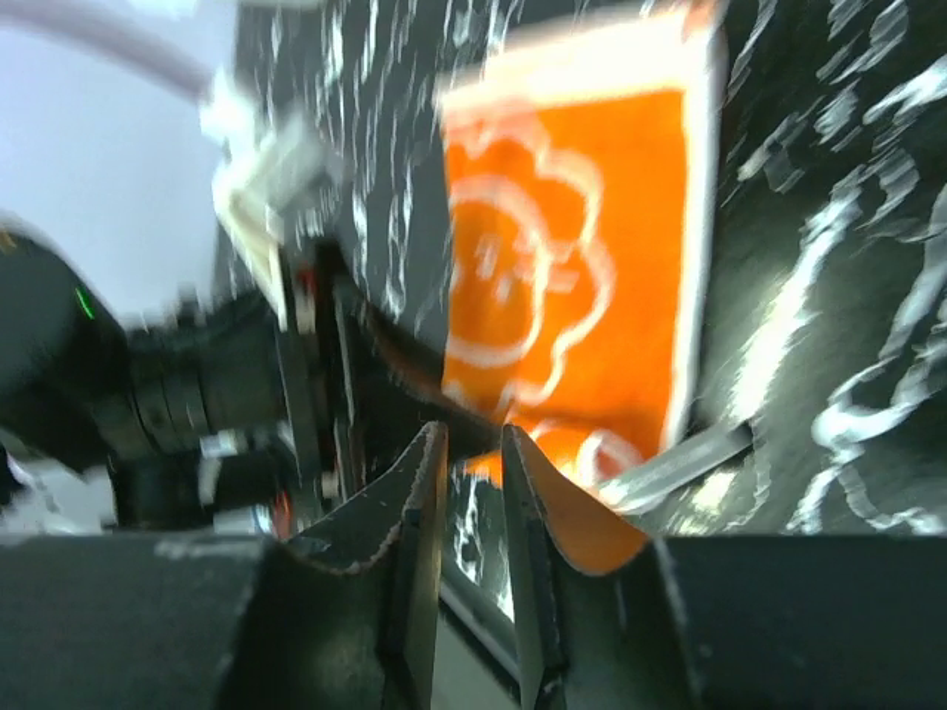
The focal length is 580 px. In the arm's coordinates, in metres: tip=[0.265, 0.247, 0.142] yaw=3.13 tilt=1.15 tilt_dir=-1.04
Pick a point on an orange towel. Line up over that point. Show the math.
Orange towel: at (580, 141)
Spot straight below the gripper: (718, 412)
Gap right in the picture ~ -0.044 m
Gap up in the picture ~ 0.117 m
Picture right, in the arm's axes = (cos(yaw), sin(yaw)) = (cos(3.13), sin(3.13)) = (-1.000, 0.012)
Picture up, in the arm's axes = (-sin(yaw), cos(yaw)) = (-0.012, -1.000)
Move = gap right * picture right + gap up * picture up = -0.044 * (-1.000, 0.012) + 0.117 * (-0.012, -1.000) = (0.043, -0.118) m
New position = tip + move = (0.265, 0.247) + (0.043, -0.118) = (0.308, 0.129) m
Length of the move = sqrt(0.043**2 + (-0.118)**2) = 0.126 m
Lined up already (within 0.02 m)? 0.126 >= 0.02, so no
